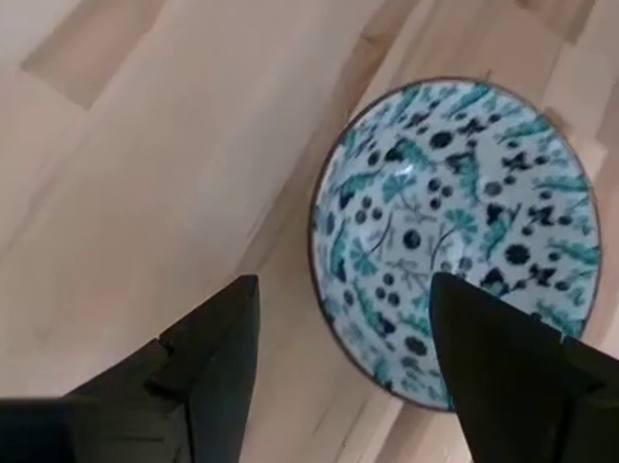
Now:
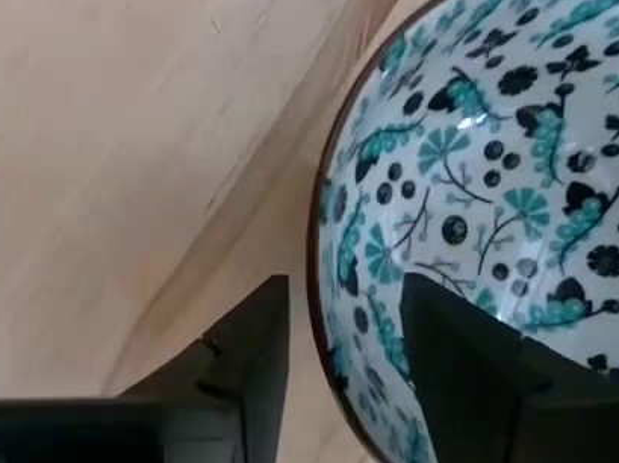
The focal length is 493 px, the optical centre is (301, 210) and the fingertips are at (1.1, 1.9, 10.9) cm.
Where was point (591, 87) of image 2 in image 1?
[487, 141]
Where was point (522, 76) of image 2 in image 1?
[444, 136]
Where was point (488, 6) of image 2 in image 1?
[405, 103]
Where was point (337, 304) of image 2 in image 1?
[332, 290]
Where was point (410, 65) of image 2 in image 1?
[364, 138]
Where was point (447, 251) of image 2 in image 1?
[408, 254]
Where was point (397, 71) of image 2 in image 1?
[355, 144]
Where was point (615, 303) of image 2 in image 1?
[523, 282]
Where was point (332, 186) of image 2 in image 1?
[321, 211]
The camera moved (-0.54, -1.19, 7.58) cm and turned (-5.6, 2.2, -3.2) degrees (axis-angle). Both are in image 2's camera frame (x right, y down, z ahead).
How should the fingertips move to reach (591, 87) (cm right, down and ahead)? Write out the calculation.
In image 1: (487, 141)
Lens distortion: small
Corrected for the turn = (487, 141) rotated by (5.6, -2.2, 3.2) degrees = (474, 102)
Disparity in x = 474 - 591 = -117 px
Pixels from centre = 474 - 301 = 173 px
Depth = (focal length · move right - pixels from centre · move ahead) / disparity = (493 · (-0.54) - 173 · 7.58) / (-117) = (-266.22 - 1311.34) / (-117) = -1577.56 / (-117) = 13.5 cm
Right of the camera = (x - centre x) · depth / focal length = (591 - 301) · 13.5 / 493 = 7.9 cm
Down from the camera = (y - centre y) · depth / focal length = (87 - 210) · 13.5 / 493 = -3.4 cm
Offset = (right, down, depth) - fingertips = (7.9, -3.4, 13.5) - (1.1, 1.9, 10.9) = (6.8, -5.3, 2.6) cm
Between the fingers? no
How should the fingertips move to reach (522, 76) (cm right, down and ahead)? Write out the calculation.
In image 1: (444, 136)
Lens distortion: small
Corrected for the turn = (444, 136) rotated by (5.6, -2.2, 3.2) degrees = (431, 95)
Disparity in x = 431 - 522 = -91 px
Pixels from centre = 431 - 301 = 130 px
Depth = (focal length · move right - pixels from centre · move ahead) / disparity = (493 · (-0.54) - 130 · 7.58) / (-91) = (-266.22 - 985.4) / (-91) = -1251.62 / (-91) = 13.8 cm
Right of the camera = (x - centre x) · depth / focal length = (522 - 301) · 13.8 / 493 = 6.2 cm
Down from the camera = (y - centre y) · depth / focal length = (76 - 210) · 13.8 / 493 = -3.8 cm
Offset = (right, down, depth) - fingertips = (6.2, -3.8, 13.8) - (1.1, 1.9, 10.9) = (5.1, -5.7, 2.9) cm
Between the fingers? no
